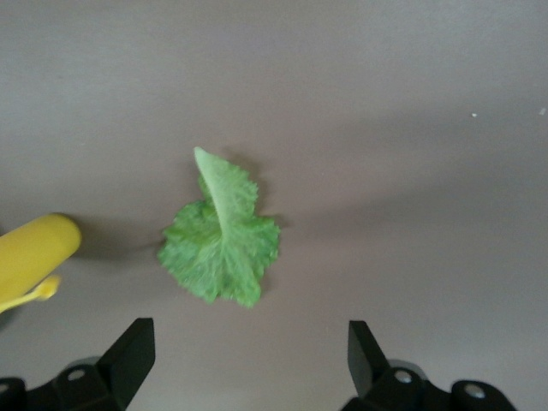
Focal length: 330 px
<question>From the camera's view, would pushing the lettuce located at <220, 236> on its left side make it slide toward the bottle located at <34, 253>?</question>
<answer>no</answer>
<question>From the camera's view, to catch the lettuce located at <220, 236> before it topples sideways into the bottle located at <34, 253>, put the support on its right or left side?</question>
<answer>left</answer>
